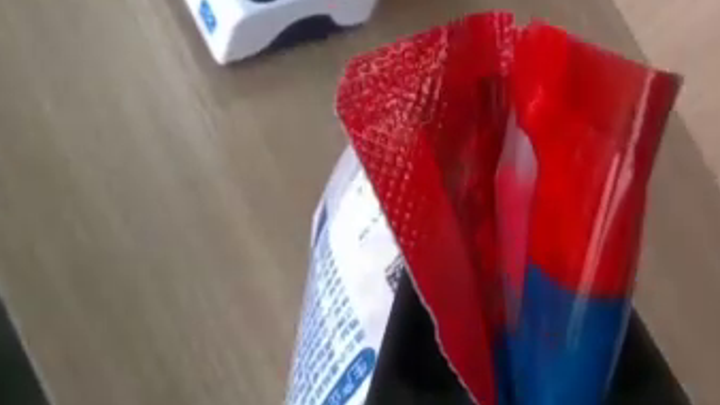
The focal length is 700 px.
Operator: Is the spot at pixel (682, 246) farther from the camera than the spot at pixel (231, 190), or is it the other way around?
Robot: the spot at pixel (682, 246)
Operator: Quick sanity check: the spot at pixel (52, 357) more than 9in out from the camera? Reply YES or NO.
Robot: YES
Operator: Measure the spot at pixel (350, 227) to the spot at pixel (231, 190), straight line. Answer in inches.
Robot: 11.0in
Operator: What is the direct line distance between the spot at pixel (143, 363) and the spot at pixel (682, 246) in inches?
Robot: 15.1in
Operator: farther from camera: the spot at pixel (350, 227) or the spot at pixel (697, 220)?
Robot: the spot at pixel (697, 220)
